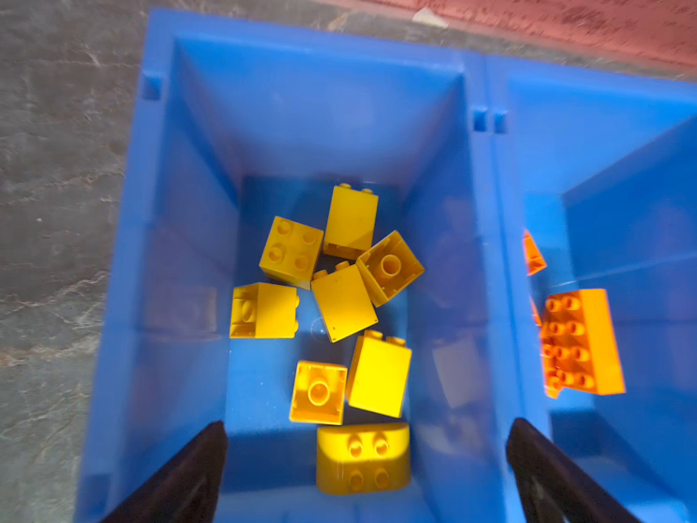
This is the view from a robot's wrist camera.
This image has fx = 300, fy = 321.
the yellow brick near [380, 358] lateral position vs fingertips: Right 1.1 cm.
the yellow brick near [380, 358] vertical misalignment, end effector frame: Down 4.5 cm.
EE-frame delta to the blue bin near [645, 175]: Right 19.3 cm / up 4.7 cm / forward 14.6 cm.
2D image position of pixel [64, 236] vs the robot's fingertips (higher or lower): Higher.
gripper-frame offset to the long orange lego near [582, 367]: Right 14.7 cm / down 6.0 cm / forward 8.9 cm.
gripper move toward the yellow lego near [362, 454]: Left 0.1 cm / down 9.3 cm / forward 5.6 cm.
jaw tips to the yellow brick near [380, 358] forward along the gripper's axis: 8.4 cm.
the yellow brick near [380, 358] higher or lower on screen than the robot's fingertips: Higher.
